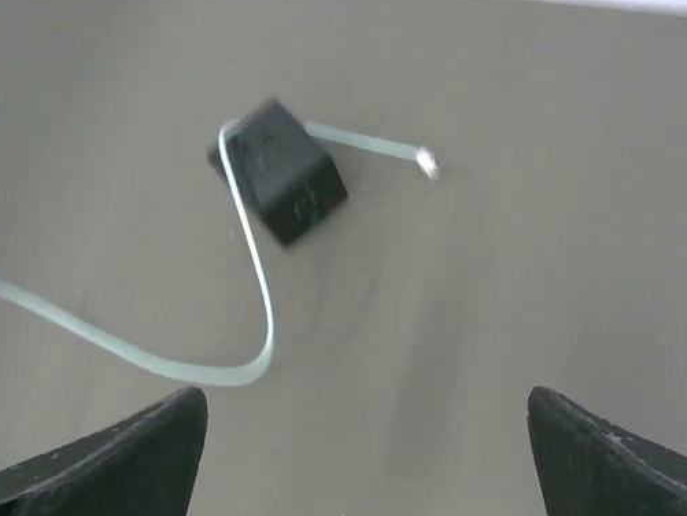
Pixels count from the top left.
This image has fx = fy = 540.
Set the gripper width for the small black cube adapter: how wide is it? It measures about 3 inches.
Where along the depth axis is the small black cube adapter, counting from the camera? Estimated at 13 inches.
